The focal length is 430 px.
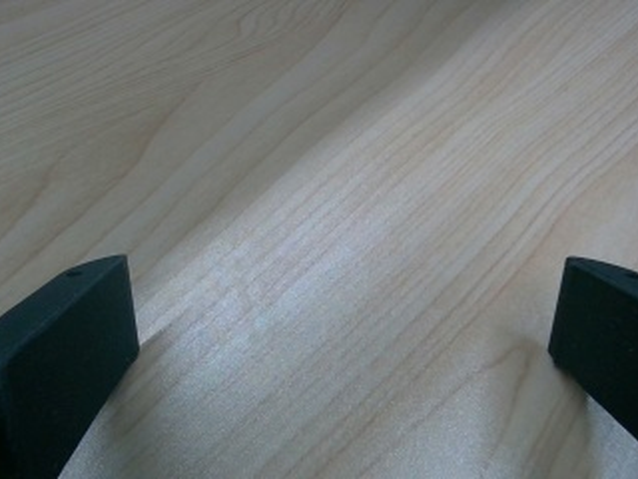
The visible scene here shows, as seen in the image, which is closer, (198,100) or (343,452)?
(343,452)

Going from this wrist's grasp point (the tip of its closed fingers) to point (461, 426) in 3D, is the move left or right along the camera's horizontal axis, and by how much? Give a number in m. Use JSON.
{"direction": "right", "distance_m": 0.033}

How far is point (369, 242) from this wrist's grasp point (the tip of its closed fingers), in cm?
4.7

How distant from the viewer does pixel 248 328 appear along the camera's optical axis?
0.449ft

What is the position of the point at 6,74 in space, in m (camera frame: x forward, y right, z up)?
(0.216, -0.161, 0.085)

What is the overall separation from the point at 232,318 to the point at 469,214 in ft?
0.313

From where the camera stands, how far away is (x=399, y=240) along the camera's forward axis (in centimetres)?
15.9

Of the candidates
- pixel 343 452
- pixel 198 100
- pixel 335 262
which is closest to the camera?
pixel 343 452

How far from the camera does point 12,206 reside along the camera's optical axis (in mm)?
165

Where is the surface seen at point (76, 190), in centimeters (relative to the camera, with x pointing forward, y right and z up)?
(17.1, -9.8, 2.0)

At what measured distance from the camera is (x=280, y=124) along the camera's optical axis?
0.641ft

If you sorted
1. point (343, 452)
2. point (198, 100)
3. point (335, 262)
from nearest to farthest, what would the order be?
point (343, 452)
point (335, 262)
point (198, 100)

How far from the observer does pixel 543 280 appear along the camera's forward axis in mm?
149

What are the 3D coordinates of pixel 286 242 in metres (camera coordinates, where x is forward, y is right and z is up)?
(0.157, -0.012, -0.001)

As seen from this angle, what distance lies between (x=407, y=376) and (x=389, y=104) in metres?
0.128

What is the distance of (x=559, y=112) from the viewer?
0.656 ft

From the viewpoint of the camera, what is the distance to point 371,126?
0.195 m

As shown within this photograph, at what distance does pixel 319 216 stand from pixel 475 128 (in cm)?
8.5

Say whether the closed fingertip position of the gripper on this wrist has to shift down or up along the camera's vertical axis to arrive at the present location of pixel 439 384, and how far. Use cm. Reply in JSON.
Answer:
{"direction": "down", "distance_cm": 3.5}

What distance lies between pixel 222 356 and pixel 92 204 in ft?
0.279

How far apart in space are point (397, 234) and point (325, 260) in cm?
2.9

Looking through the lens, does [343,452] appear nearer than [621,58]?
Yes

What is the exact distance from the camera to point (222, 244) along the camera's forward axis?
0.156 m

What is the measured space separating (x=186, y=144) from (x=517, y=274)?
142 mm

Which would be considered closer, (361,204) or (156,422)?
(156,422)

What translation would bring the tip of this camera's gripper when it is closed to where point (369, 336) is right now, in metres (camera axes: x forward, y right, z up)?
(0.023, 0.010, -0.023)

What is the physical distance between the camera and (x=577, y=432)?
11.8 cm
